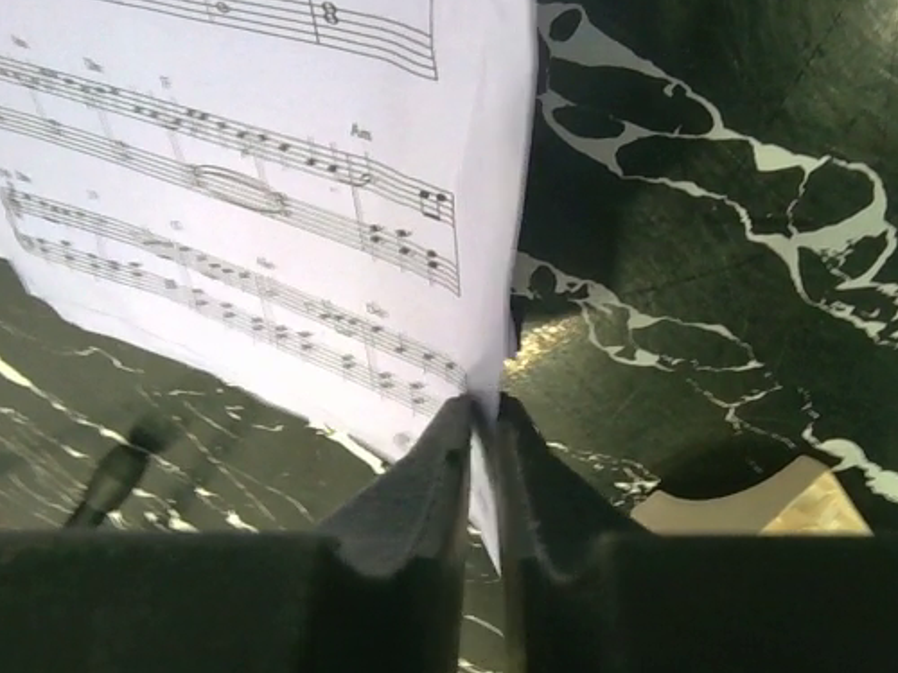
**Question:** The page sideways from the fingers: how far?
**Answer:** Left 2.4 inches.

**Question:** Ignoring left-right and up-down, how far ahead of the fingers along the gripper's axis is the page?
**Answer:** About 2.5 inches.

